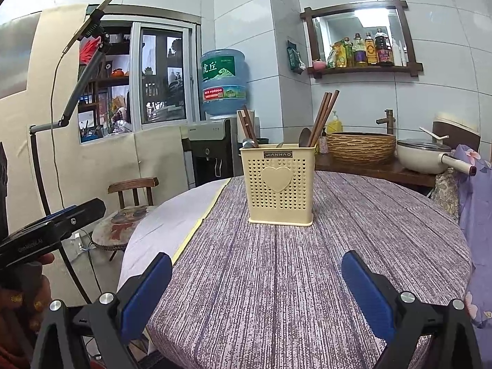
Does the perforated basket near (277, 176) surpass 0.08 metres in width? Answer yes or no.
Yes.
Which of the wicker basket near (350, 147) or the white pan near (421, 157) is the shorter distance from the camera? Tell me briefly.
The white pan is nearer.
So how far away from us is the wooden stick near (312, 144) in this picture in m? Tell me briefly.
That's 0.385 metres.
